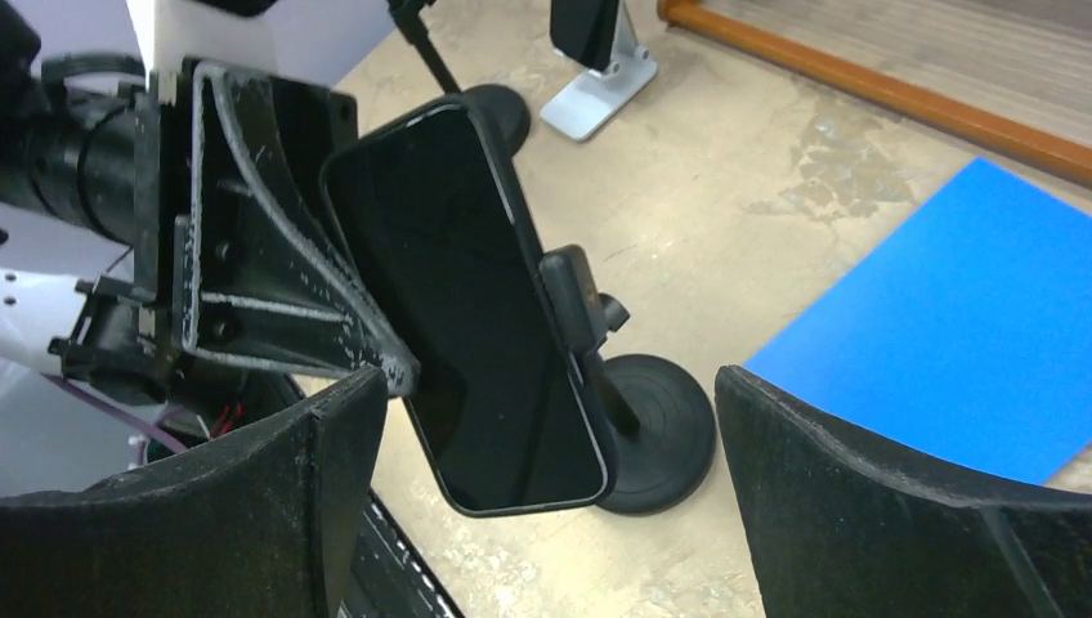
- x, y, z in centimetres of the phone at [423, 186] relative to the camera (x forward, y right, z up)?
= (18.9, -4.5, 4.5)
